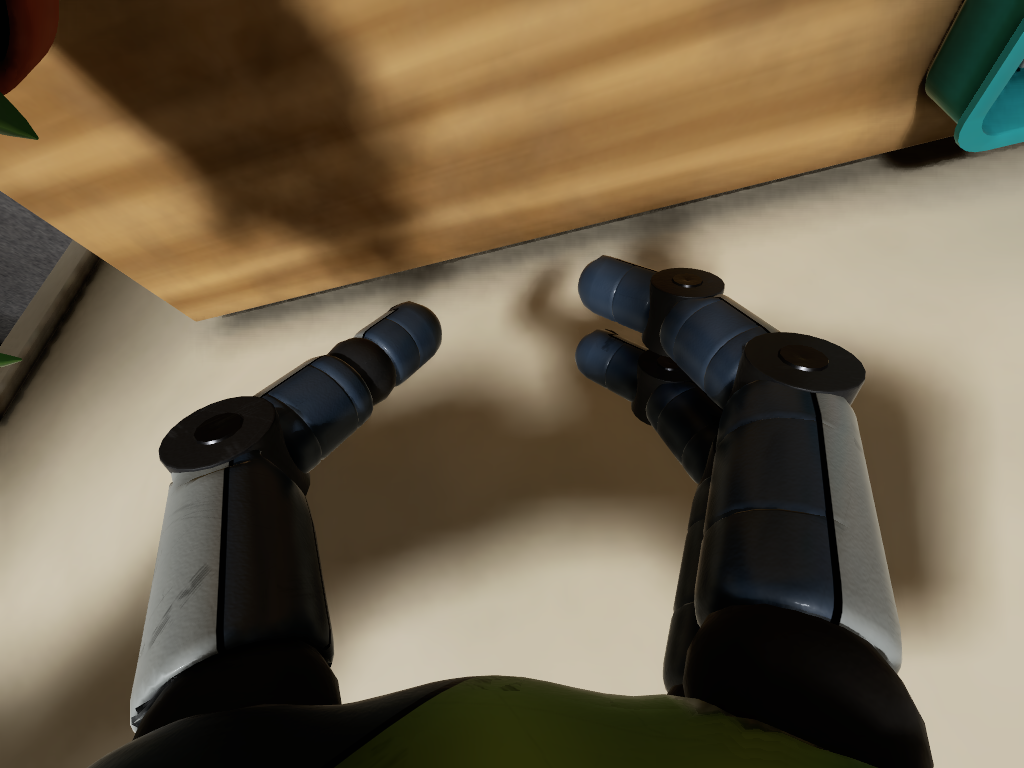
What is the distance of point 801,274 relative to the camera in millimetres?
272

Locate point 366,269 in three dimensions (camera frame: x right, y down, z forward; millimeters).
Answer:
(-118, -93, 341)

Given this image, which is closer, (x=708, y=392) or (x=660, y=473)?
(x=708, y=392)

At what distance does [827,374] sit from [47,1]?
0.233m

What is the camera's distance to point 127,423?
0.377 metres

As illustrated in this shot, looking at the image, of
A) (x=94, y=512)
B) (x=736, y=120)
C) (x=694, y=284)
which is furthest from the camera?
(x=94, y=512)

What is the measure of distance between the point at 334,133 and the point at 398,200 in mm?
53

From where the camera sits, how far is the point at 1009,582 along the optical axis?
178mm

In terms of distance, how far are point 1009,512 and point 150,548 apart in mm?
501

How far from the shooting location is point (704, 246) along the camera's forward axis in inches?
11.93

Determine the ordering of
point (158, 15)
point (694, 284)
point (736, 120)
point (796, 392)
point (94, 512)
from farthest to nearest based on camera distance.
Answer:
point (94, 512)
point (736, 120)
point (158, 15)
point (694, 284)
point (796, 392)

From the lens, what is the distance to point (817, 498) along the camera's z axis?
0.048 m

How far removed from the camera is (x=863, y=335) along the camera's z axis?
24.3 cm

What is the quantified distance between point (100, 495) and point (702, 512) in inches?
18.10

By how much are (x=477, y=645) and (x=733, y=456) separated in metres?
0.210

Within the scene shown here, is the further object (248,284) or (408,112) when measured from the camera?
(248,284)

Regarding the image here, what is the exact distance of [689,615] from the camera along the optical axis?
0.064 metres

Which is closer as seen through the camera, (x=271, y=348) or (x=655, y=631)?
(x=655, y=631)

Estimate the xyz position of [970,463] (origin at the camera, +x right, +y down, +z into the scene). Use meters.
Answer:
(0.219, 0.038, 0.201)

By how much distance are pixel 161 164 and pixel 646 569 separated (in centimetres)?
36.8

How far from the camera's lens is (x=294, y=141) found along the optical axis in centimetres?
25.1

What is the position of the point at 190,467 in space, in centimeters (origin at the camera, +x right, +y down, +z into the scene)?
(-5.5, 1.4, 7.3)

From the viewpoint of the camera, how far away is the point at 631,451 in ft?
0.809
